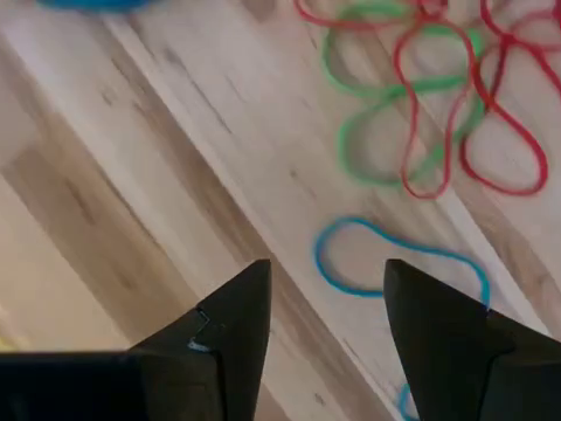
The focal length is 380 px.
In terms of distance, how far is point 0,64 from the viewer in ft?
0.624

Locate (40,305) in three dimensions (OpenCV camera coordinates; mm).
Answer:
(-125, 50, 202)

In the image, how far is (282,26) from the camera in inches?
6.97

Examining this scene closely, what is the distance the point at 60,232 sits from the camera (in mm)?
197

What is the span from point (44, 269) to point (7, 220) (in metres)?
0.031

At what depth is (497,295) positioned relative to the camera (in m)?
0.182

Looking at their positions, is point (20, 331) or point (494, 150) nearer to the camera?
point (494, 150)

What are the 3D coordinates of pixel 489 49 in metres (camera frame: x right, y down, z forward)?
(0.097, -0.074, 0.169)

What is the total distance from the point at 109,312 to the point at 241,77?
0.137 m

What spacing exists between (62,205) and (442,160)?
7.44 inches

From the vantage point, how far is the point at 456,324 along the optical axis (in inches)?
2.62

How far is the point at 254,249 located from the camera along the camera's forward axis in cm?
19.0

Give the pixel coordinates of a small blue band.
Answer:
(417, 247)

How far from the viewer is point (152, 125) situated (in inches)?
7.37

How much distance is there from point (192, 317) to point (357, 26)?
15.6 cm

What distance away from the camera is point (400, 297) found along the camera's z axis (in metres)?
0.091
